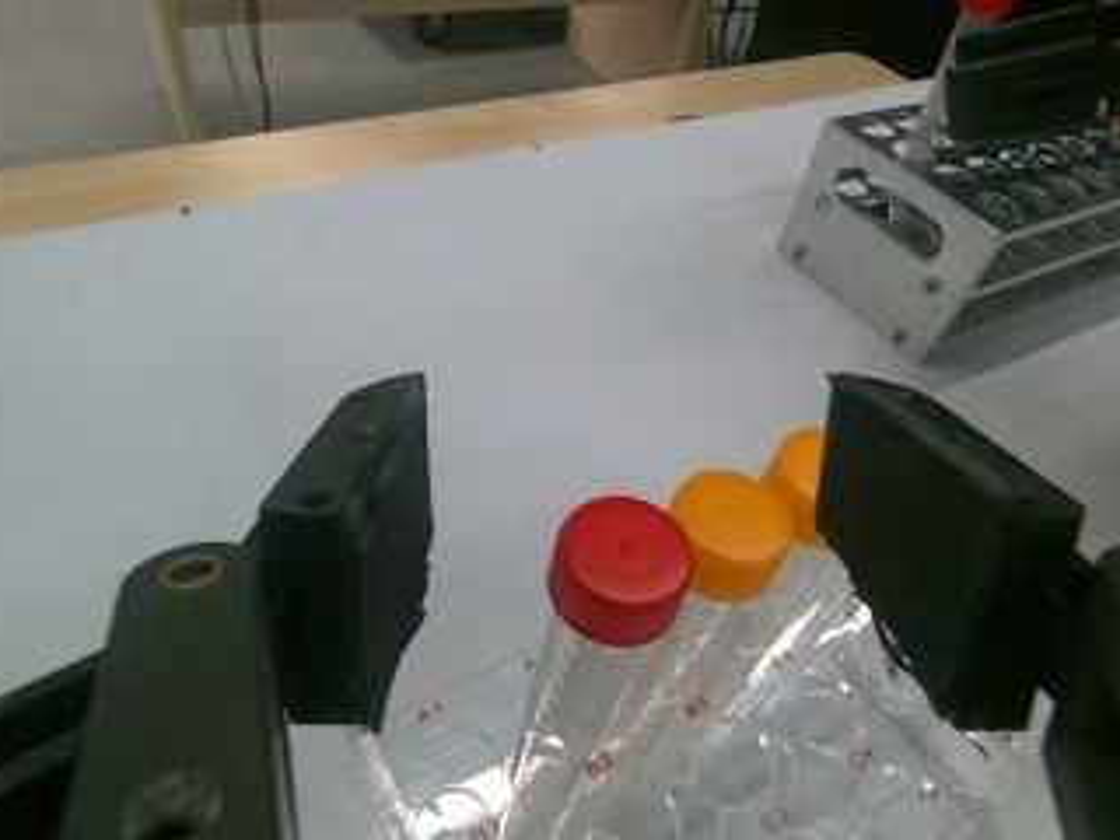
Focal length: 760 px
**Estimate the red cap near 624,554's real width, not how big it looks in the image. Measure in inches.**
Around 0.8 in.

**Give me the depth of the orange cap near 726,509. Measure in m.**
Around 0.127 m.

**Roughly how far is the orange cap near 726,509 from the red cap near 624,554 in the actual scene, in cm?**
Around 2.4 cm.

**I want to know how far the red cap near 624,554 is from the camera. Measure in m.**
Around 0.112 m.

